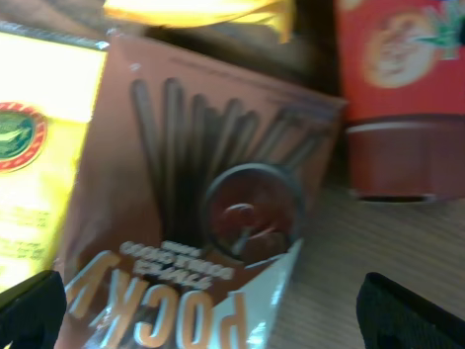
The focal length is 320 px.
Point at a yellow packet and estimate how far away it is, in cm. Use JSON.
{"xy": [174, 12], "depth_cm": 9.9}
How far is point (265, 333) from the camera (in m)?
0.10
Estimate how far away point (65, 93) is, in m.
0.11
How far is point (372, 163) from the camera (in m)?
0.10
